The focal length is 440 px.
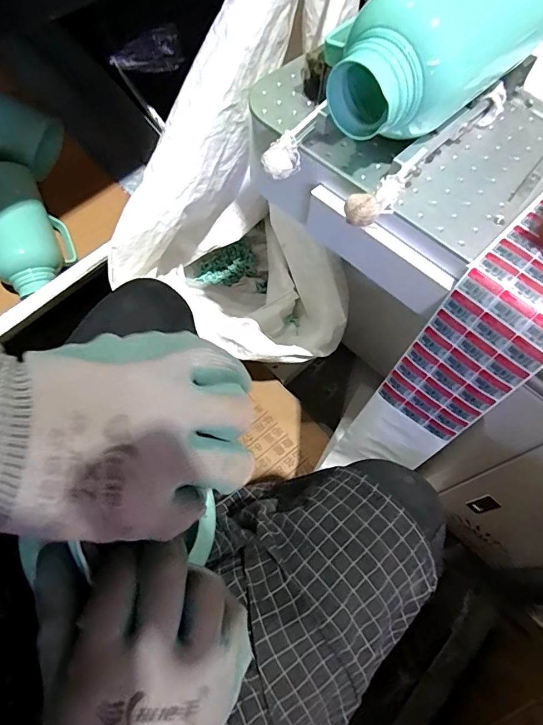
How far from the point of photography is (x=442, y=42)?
39.9cm

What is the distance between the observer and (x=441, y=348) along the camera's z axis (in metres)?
0.483

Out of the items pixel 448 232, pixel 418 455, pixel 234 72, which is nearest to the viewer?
pixel 448 232

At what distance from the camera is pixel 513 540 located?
2.407 ft

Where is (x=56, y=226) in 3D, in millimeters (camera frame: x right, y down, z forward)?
(-442, -281, 895)

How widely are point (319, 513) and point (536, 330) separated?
261mm

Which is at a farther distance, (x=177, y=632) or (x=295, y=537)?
(x=295, y=537)

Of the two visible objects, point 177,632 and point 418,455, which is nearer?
point 177,632

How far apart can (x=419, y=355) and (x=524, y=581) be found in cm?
46.7

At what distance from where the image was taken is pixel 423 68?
0.397 meters

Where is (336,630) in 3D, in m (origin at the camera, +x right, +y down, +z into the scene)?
(0.052, 0.215, 0.355)

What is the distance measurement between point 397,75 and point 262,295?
79.7cm

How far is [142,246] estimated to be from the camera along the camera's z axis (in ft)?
2.600

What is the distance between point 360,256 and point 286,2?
20.73 inches

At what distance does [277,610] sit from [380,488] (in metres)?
0.136

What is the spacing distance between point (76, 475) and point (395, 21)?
1.466ft

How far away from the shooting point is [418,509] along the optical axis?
39.4cm

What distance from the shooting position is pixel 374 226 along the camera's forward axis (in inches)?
18.90

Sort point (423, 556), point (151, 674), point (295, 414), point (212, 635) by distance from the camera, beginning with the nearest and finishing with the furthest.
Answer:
point (151, 674), point (212, 635), point (423, 556), point (295, 414)

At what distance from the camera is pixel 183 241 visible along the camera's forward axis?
101.0 centimetres

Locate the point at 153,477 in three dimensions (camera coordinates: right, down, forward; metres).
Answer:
(-0.050, 0.049, 0.187)

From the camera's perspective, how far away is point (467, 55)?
411 millimetres
